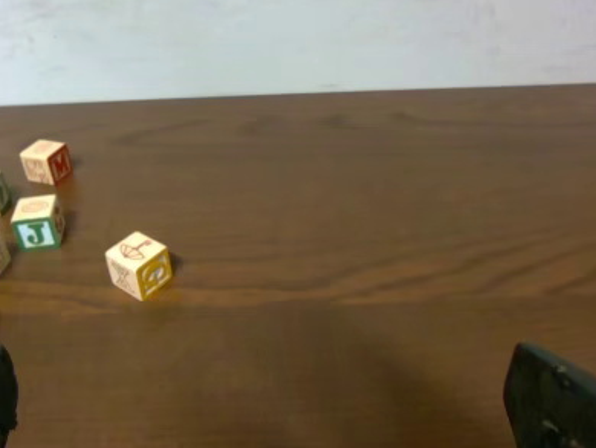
- side shift to align with the red-faced cube near x=48, y=164: 18.5 centimetres left
- the block near x=139, y=262 forward distance from tips along the gripper's axis: 20.8 centimetres
- end effector lateral offset to the block near x=139, y=262: 7.5 centimetres left
- the red-faced cube near x=48, y=164 along-axis distance ahead of gripper: 34.7 centimetres
